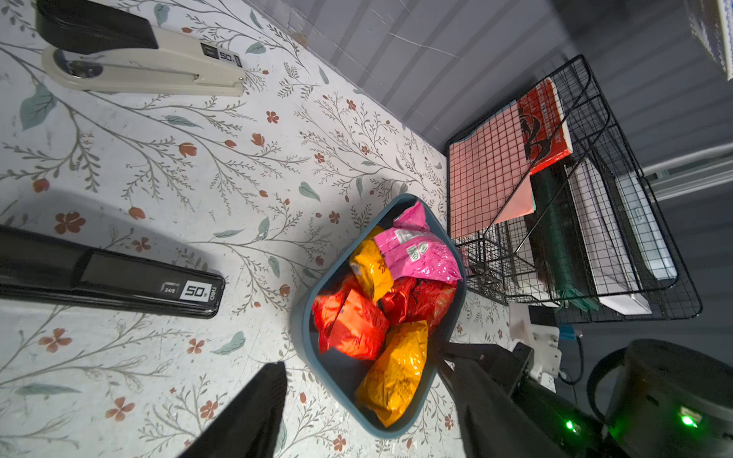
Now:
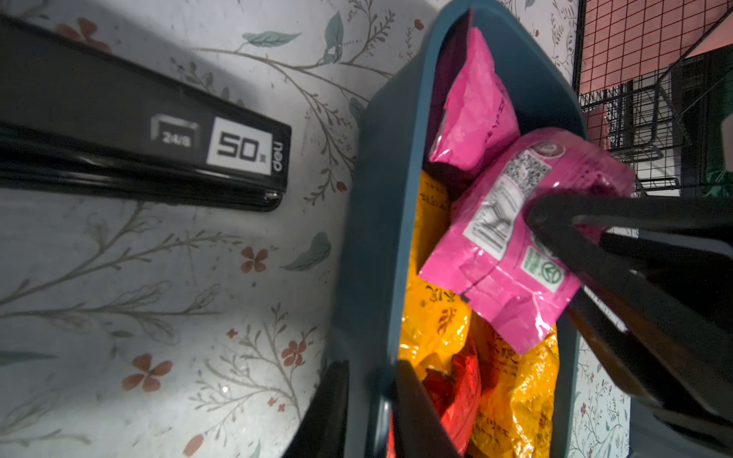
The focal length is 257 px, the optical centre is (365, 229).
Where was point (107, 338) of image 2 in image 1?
[107, 385]
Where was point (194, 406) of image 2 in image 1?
[139, 436]
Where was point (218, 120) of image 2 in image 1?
[188, 281]
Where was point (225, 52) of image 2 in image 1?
[202, 242]
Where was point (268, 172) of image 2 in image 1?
[207, 300]
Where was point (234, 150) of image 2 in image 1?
[192, 292]
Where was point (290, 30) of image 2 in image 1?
[239, 228]
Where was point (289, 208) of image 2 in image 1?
[222, 317]
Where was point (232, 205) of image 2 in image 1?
[189, 315]
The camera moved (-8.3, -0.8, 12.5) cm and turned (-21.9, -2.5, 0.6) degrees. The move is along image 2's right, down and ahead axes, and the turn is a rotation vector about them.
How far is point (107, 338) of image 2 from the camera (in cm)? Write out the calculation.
In image 1: (107, 385)
Lens distortion: small, but non-square pixels can throw off triangulation
Depth by eye ≈ 9.3 cm
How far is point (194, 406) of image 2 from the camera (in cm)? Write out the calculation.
In image 1: (139, 436)
Lens distortion: small, but non-square pixels can throw off triangulation
Depth by eye ≈ 10.8 cm
